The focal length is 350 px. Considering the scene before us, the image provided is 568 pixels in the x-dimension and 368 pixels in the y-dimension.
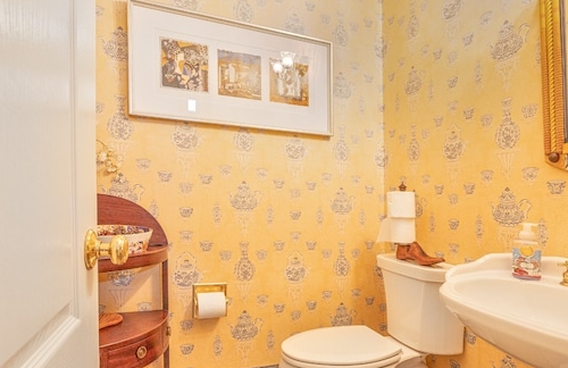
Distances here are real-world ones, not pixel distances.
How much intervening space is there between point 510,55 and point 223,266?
150cm

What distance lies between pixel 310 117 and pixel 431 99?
23.8 inches

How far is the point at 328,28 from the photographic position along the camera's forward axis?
1.97 metres

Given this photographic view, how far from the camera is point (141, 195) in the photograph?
5.26ft

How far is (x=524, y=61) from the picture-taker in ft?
4.10

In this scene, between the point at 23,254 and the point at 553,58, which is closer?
the point at 23,254

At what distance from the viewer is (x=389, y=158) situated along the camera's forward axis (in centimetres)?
199

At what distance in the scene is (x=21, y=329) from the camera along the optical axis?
0.35 meters

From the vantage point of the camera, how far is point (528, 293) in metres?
1.04

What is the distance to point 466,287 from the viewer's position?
3.46 feet

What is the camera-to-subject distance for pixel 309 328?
1821 mm

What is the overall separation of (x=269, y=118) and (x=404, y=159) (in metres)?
0.74

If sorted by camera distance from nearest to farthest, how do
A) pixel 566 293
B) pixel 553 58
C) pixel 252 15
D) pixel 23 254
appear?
pixel 23 254, pixel 566 293, pixel 553 58, pixel 252 15

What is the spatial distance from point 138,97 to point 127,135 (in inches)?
6.9

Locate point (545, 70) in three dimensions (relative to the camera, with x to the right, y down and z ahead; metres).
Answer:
(0.88, -0.38, 1.16)

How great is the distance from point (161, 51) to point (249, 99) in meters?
0.44

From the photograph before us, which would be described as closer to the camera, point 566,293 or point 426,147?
point 566,293

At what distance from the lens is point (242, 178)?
5.79ft

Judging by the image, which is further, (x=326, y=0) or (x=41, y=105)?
(x=326, y=0)

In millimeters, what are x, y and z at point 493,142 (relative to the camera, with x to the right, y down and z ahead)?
(833, -164, 1366)

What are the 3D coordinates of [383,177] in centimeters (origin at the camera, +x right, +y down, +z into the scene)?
(58, -3, 203)

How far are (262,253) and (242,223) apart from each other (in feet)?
0.61

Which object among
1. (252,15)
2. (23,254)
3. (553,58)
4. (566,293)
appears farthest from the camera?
(252,15)
